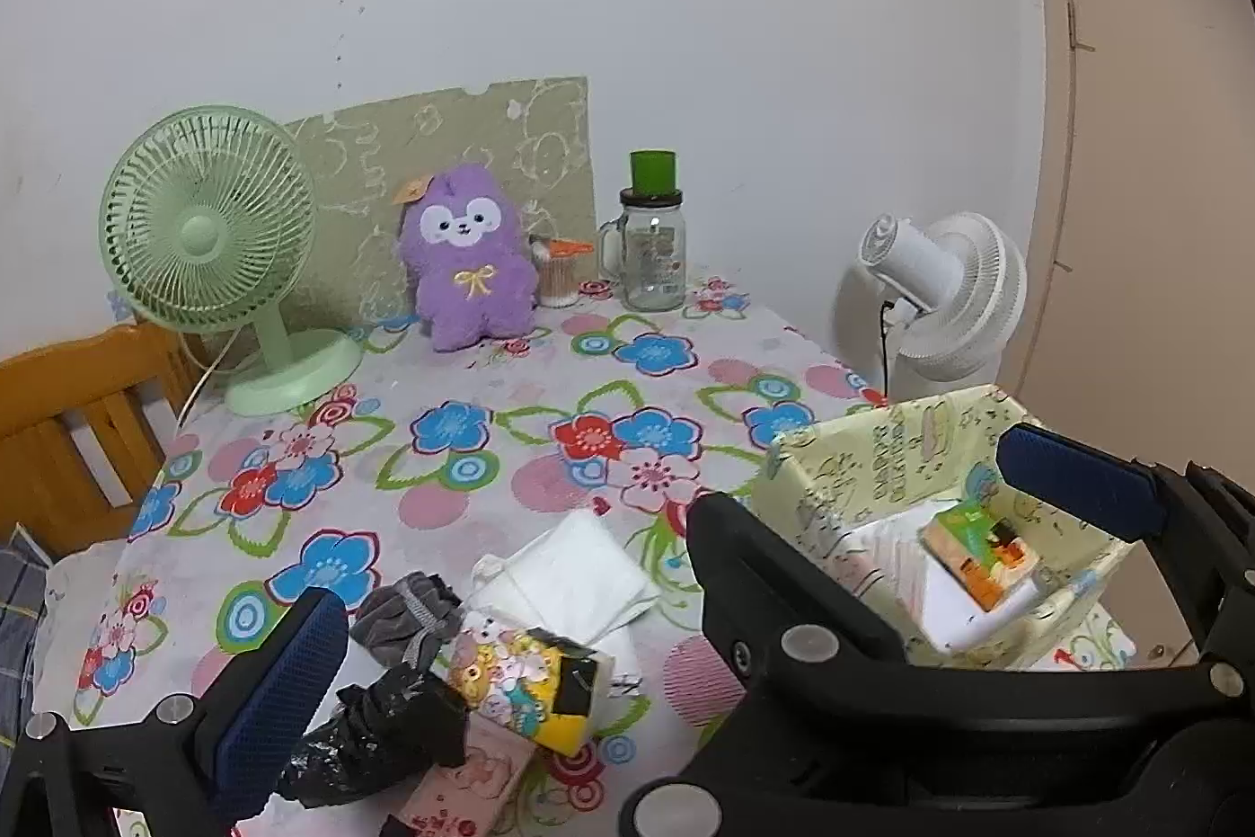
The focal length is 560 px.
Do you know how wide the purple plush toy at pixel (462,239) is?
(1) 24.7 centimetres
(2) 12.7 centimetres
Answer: 2
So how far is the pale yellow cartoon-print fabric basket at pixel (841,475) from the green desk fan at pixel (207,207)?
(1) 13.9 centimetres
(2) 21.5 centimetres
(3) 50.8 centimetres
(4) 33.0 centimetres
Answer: 3
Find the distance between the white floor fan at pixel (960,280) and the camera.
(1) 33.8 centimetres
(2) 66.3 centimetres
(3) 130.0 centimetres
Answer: 2
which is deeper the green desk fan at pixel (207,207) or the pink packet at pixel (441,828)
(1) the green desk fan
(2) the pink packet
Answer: 1
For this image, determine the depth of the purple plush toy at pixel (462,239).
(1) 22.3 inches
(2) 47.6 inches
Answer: 1
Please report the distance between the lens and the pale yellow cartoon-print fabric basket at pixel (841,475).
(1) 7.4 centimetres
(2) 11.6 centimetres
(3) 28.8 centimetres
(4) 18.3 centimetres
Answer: 3
